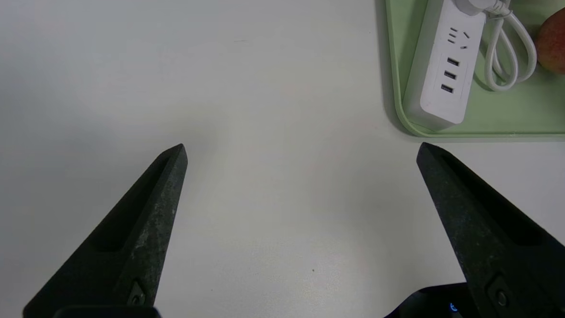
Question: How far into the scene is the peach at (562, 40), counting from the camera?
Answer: about 32.5 cm

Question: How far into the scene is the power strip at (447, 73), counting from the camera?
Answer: about 29.5 cm

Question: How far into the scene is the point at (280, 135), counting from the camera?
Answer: about 28.7 cm

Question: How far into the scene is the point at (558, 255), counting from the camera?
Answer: about 7.3 cm

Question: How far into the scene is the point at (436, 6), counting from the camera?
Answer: about 31.4 cm

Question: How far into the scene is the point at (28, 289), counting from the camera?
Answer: about 22.9 cm

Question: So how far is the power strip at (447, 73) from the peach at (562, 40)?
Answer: about 14.3 cm

